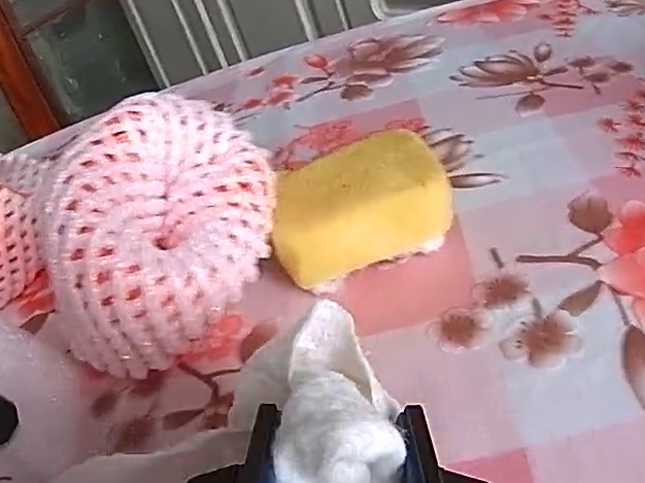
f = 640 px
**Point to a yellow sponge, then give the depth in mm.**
<363, 205>, 222 millimetres

